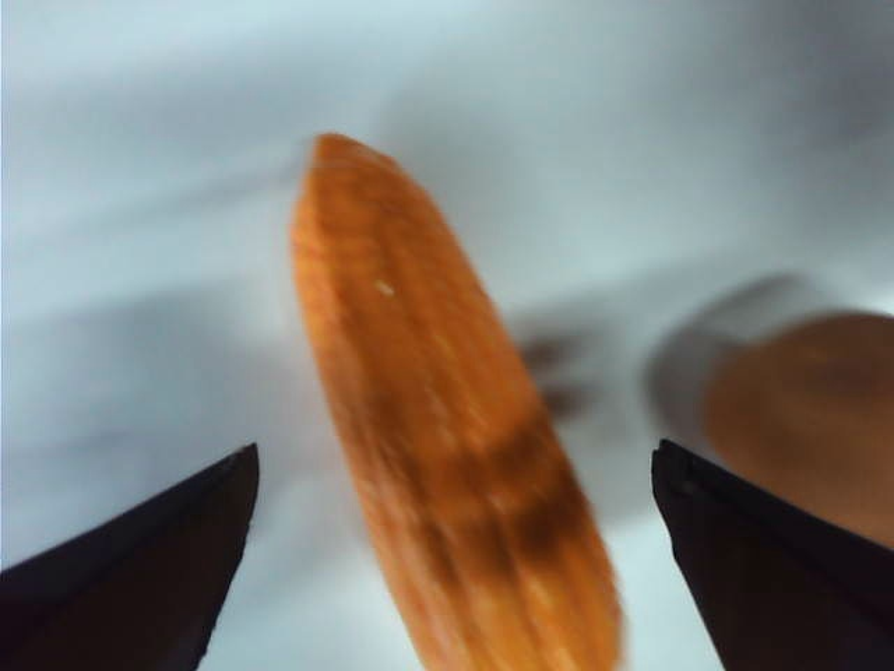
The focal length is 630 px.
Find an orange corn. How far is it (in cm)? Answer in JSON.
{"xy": [492, 552], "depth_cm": 12.1}
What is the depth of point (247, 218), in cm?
17.3
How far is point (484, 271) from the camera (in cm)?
18.1
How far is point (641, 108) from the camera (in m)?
0.19
